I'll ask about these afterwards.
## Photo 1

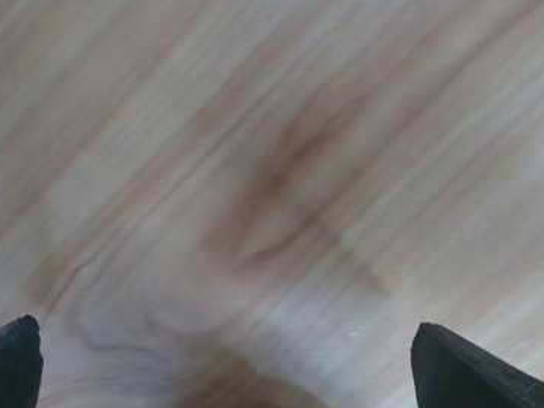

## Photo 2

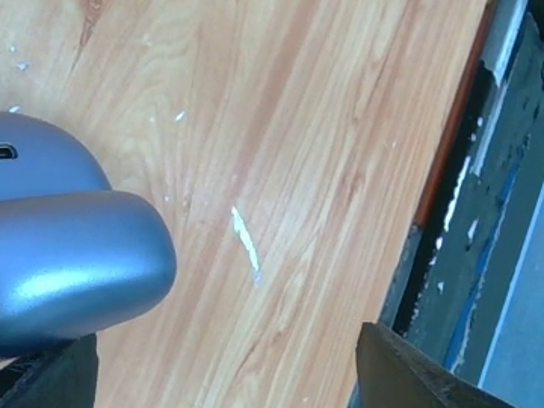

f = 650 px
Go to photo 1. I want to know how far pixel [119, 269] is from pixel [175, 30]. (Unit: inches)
2.2 inches.
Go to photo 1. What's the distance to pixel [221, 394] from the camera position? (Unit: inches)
6.6 inches.
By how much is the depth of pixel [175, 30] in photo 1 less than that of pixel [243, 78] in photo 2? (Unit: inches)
3.1 inches.
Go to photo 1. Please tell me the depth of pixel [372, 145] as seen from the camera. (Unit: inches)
5.9 inches.
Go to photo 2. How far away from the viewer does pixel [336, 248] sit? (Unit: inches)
10.8 inches.
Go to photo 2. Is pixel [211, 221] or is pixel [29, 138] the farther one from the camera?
Pixel [211, 221].
